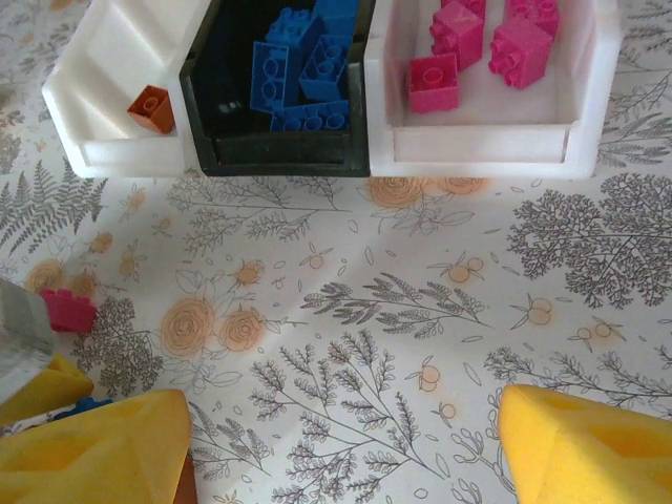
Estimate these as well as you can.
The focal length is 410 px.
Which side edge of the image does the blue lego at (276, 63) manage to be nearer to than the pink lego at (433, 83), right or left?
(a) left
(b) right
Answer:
a
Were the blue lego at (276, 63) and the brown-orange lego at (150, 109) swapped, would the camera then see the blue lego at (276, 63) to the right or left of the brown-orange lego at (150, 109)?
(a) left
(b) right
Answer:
a
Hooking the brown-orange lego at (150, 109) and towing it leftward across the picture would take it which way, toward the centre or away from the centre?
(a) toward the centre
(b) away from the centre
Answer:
b
